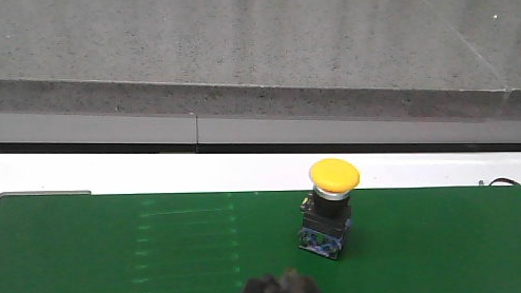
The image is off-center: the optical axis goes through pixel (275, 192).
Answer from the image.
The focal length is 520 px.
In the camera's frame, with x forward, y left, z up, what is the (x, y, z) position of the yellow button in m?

(0.378, -0.045, 0.012)

